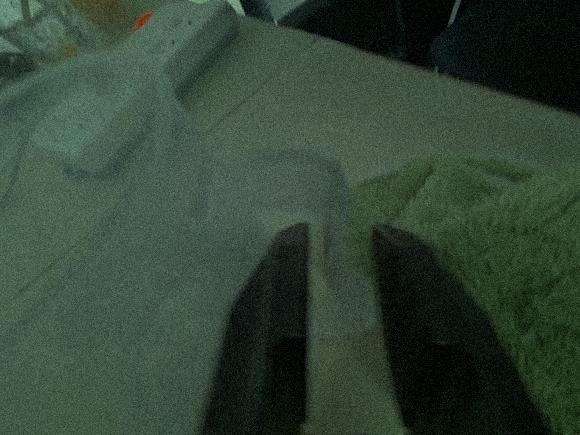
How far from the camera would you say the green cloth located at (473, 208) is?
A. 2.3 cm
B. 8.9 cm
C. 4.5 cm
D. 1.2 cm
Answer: B
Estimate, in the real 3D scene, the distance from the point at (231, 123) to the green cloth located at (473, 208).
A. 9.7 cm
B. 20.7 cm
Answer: B
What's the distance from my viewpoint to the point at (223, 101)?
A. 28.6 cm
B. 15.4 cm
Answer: A
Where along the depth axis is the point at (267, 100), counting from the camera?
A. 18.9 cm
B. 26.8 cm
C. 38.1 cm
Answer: B
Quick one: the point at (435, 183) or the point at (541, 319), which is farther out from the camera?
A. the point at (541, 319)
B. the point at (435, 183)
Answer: B
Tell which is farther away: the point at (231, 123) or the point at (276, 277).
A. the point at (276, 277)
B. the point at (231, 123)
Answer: B
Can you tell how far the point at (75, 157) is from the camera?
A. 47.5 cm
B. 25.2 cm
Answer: B
